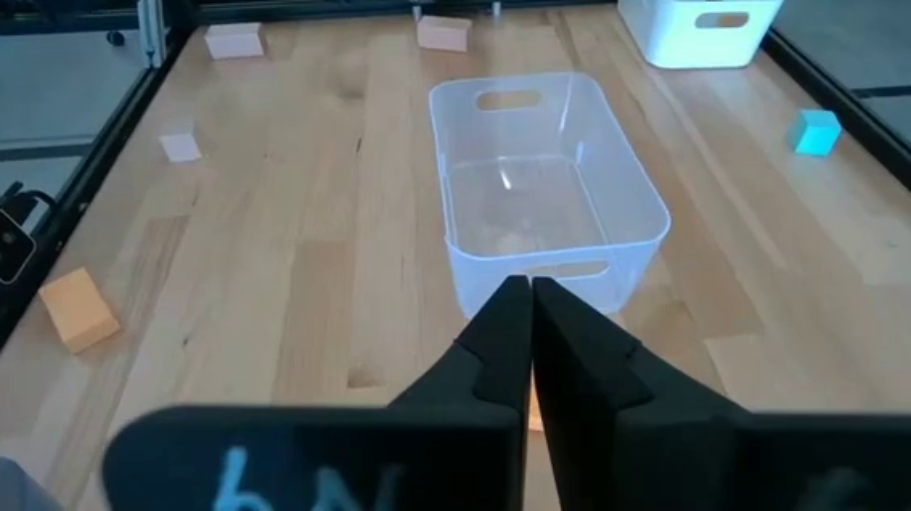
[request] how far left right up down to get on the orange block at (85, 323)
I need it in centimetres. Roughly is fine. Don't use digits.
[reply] Twenty-seven centimetres to the left; thirteen centimetres down
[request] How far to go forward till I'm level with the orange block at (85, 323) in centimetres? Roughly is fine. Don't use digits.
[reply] Twenty centimetres
